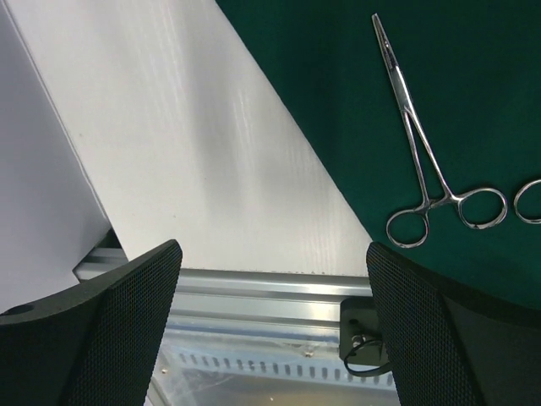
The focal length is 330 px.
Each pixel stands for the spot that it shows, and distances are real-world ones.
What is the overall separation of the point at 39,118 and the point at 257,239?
0.520ft

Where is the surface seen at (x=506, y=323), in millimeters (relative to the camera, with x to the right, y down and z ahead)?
(45, 23, 63)

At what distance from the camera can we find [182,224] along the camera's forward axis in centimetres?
22.3

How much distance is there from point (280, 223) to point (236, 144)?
5.8 centimetres

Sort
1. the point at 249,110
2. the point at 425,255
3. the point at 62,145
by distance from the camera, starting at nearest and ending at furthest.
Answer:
the point at 249,110 < the point at 425,255 < the point at 62,145

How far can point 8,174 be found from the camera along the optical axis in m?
0.20

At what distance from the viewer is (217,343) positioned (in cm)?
29.0

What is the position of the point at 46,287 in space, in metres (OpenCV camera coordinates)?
(-0.168, 0.060, 0.238)

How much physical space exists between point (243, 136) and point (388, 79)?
7.7cm

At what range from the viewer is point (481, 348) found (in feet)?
0.22

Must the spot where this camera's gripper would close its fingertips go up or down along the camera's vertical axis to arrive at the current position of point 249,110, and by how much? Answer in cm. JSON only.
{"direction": "up", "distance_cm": 6.9}

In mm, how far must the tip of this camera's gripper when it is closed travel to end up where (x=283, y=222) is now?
59

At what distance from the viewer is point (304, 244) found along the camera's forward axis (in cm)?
21.4

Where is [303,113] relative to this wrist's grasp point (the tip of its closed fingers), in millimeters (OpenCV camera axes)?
(15, -66, 16)

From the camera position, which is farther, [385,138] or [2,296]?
[2,296]

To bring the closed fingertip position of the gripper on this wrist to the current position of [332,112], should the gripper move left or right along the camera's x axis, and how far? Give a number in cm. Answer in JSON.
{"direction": "right", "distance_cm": 2.9}

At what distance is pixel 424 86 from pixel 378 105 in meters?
0.02

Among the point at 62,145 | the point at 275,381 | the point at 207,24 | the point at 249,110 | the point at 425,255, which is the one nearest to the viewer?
the point at 207,24

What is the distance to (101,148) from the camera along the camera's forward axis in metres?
0.20

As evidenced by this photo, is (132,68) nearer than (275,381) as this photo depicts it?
Yes

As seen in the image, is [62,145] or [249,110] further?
[62,145]

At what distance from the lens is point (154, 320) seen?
118mm

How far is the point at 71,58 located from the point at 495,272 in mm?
269

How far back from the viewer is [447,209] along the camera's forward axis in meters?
0.18

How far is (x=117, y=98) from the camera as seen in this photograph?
17.8 cm

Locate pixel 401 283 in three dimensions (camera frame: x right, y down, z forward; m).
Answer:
(0.042, 0.026, 0.111)

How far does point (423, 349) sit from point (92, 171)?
0.21 meters
